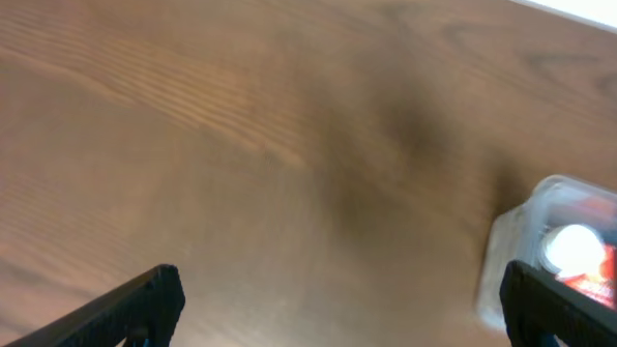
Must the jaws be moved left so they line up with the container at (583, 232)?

Nope

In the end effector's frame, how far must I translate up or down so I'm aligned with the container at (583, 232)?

77mm down

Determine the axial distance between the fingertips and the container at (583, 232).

Approximately 119mm

